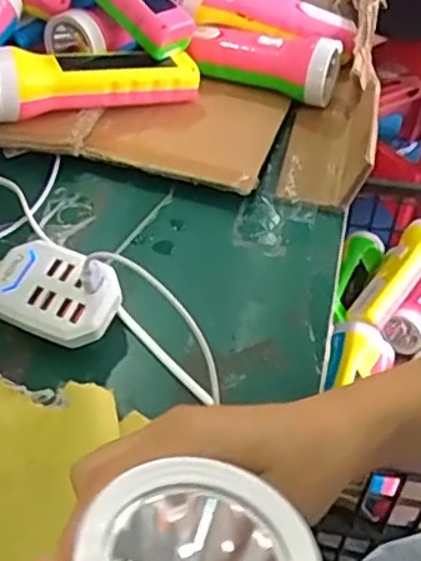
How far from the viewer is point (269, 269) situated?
459 millimetres

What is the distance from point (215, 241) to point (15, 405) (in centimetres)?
17.4

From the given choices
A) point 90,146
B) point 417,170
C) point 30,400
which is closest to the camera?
point 30,400

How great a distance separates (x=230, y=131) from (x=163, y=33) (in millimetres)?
90

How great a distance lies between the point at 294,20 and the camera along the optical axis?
23.24 inches

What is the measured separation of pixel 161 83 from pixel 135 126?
1.67 inches

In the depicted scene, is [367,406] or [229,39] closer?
[367,406]

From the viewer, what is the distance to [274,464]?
274 millimetres

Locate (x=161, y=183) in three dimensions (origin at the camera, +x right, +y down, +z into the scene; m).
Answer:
(-0.035, -0.070, 0.500)

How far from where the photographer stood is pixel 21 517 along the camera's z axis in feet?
1.060

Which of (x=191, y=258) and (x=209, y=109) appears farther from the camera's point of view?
(x=209, y=109)

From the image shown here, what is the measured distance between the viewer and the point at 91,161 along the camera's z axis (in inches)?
20.02

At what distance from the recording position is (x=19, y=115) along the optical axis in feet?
1.651

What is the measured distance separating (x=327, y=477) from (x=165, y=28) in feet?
1.205

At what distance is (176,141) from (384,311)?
0.371 m

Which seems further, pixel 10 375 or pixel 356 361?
pixel 356 361

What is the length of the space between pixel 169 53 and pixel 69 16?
0.087 metres

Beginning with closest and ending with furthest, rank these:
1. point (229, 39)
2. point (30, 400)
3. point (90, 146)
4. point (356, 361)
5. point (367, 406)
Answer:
point (367, 406), point (30, 400), point (90, 146), point (229, 39), point (356, 361)

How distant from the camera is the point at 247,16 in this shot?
58.1 cm

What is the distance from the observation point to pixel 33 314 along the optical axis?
388mm

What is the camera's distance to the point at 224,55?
0.575 m

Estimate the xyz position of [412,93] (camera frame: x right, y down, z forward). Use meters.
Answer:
(0.488, -0.453, 1.698)

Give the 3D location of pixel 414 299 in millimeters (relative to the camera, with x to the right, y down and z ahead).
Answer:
(238, 22, 829)
